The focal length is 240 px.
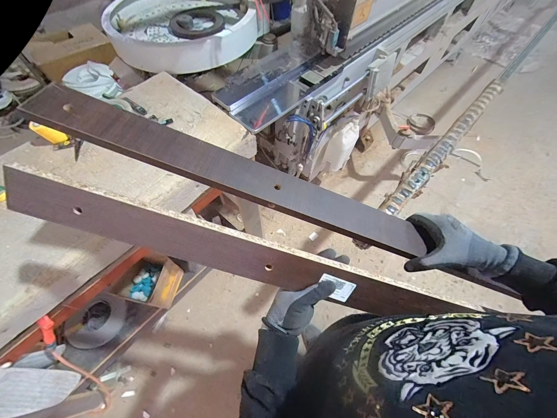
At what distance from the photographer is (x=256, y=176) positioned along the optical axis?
1.274 feet

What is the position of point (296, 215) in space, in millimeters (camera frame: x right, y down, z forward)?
(29, 10, 389)

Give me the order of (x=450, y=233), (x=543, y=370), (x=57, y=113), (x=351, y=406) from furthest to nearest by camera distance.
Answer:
(x=450, y=233)
(x=57, y=113)
(x=351, y=406)
(x=543, y=370)

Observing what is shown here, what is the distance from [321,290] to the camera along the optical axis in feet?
1.223

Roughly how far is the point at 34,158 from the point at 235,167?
2.474 feet

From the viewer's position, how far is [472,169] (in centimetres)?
216.7

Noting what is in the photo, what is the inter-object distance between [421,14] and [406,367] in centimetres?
204.9

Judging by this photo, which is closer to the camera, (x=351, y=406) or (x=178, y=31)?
(x=351, y=406)

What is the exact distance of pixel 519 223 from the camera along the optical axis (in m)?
1.895

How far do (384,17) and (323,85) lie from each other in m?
0.460

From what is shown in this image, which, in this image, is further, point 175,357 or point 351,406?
point 175,357

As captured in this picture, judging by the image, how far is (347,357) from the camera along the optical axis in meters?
0.322

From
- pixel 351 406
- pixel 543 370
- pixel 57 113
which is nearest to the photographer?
pixel 543 370

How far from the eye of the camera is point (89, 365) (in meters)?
0.985

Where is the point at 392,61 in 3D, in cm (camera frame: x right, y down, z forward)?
(59.8, -77.1, 125.6)

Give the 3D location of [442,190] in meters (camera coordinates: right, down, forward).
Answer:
(1.344, -0.153, 1.970)

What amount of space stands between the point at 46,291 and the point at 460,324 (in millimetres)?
809

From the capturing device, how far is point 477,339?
0.237 m

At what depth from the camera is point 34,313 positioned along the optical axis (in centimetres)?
57.1

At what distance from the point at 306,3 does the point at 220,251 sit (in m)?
1.061

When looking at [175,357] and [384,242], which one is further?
[175,357]

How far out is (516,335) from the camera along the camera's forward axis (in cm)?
22.2

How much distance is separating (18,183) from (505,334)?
1.919ft
